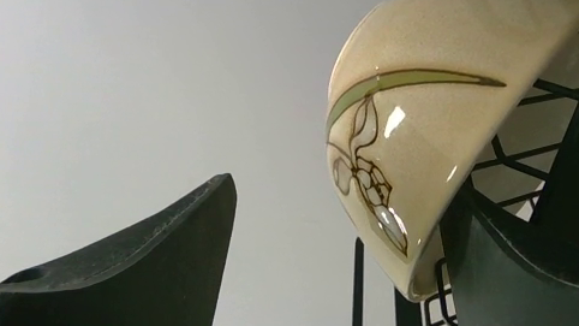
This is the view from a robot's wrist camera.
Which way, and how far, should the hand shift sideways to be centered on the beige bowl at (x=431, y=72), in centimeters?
right by 2.4 centimeters

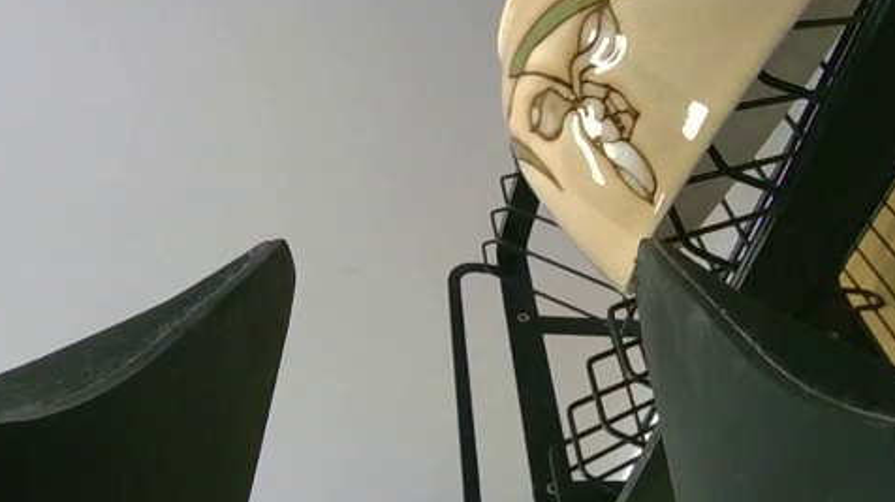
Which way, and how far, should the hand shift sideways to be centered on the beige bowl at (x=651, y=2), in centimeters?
right by 3.7 centimeters

